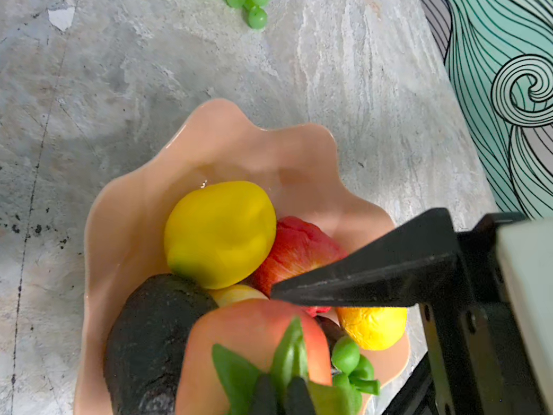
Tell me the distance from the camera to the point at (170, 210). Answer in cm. 23.9
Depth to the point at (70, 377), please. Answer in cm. 21.7
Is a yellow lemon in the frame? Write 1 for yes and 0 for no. 1
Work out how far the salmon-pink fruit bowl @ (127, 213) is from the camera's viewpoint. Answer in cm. 20.2
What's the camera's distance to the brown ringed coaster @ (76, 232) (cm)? not in view
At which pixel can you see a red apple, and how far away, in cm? (298, 251), 24.3 cm
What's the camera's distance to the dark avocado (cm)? 15.6
